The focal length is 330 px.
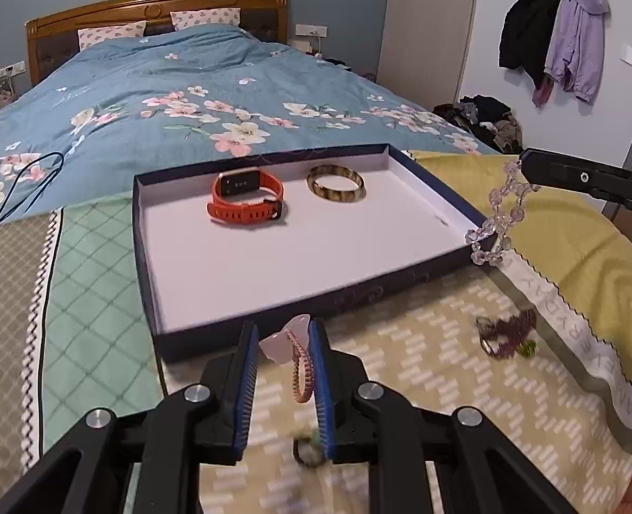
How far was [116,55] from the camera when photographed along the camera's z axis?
1256 millimetres

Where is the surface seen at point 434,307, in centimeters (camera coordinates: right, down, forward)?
(9.1, 3.9, 23.7)

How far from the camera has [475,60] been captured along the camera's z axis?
159.2 centimetres

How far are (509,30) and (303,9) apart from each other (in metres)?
1.450

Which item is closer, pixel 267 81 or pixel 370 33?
pixel 267 81

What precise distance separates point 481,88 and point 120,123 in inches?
76.76

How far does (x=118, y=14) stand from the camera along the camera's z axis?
1.324 metres

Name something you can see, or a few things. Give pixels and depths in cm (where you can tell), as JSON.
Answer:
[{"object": "brownish bangle", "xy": [335, 181]}, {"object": "orange watch", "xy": [249, 197]}, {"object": "shallow dark-edged box lid", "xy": [433, 202], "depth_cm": 34.6}, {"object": "bed", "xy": [172, 106], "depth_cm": 62.2}, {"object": "patterned cloth", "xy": [402, 356], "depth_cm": 20.2}, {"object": "purple bead bracelet", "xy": [507, 332]}]

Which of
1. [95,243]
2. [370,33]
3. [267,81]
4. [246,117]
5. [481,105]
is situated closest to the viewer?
[95,243]

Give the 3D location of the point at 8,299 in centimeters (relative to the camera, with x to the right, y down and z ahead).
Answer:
(-23.9, 3.7, 17.0)

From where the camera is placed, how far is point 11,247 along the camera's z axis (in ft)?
0.682

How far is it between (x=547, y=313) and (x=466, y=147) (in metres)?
0.670

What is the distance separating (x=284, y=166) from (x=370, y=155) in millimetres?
114

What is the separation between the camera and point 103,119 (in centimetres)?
56.2

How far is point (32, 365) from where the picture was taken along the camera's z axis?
5.59 inches

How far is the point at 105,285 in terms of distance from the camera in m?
0.204

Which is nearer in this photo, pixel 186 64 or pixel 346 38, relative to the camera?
pixel 186 64

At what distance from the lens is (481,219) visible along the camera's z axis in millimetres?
293
